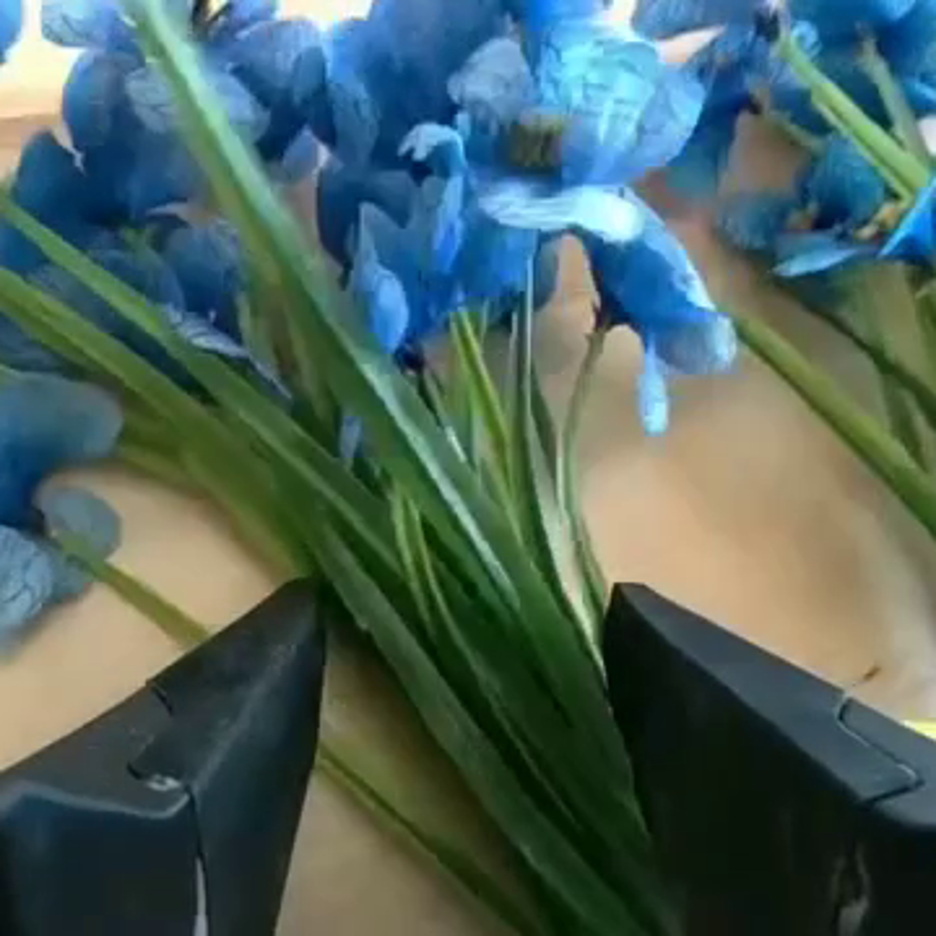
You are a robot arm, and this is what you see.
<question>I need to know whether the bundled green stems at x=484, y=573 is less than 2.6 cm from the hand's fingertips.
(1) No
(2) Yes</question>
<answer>2</answer>
